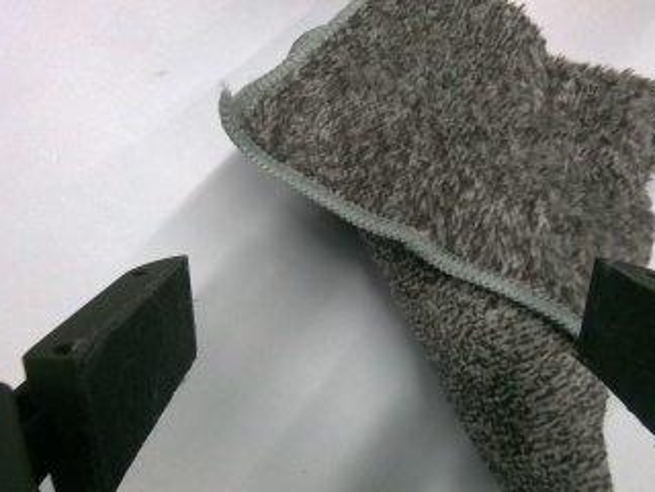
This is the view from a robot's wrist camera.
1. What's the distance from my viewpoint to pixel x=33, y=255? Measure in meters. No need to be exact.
about 0.16m
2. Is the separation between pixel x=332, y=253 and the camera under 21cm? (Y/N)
Y
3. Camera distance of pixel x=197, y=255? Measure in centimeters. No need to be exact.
about 16cm
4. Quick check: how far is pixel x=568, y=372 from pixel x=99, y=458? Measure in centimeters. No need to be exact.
about 11cm
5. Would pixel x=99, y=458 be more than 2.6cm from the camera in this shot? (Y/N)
Y
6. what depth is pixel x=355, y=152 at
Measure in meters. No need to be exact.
about 0.14m
